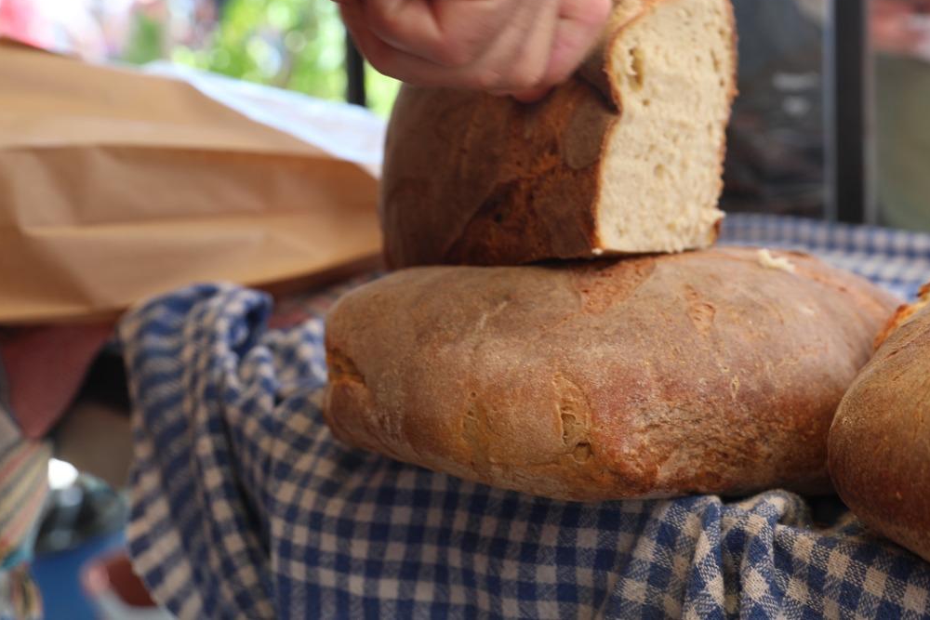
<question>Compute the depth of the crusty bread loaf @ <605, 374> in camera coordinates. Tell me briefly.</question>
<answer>Relative to the camera, the crusty bread loaf @ <605, 374> sits at a depth of 70.1 centimetres.</answer>
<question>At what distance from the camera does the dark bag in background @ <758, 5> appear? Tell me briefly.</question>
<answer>Along the camera's viewing axis, the dark bag in background @ <758, 5> is 125.6 centimetres out.</answer>
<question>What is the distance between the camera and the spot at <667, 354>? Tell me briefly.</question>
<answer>The depth of the spot at <667, 354> is 71.1 centimetres.</answer>
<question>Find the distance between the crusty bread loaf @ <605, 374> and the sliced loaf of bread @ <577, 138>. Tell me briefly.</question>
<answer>The crusty bread loaf @ <605, 374> and the sliced loaf of bread @ <577, 138> are 12.8 centimetres apart.</answer>
